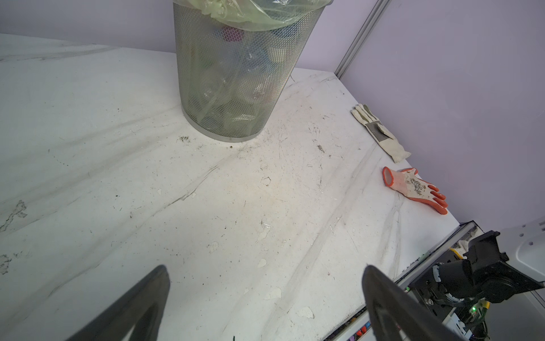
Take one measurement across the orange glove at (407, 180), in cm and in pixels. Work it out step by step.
True size ≈ 21.2 cm
Endpoints: (384, 167), (446, 203)
Apparent size = √((446 - 384)² + (203 - 167)²) = 72 px
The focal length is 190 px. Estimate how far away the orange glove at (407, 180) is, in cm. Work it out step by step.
Distance from the camera = focal length · true size / apparent size = 190 · 21.2 / 72 = 55.9 cm
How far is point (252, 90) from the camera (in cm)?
34.1
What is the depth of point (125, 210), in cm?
29.9
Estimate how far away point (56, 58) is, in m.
0.410
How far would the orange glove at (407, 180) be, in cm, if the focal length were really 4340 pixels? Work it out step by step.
Distance from the camera = focal length · true size / apparent size = 4340 · 21.2 / 72 = 1277.9 cm
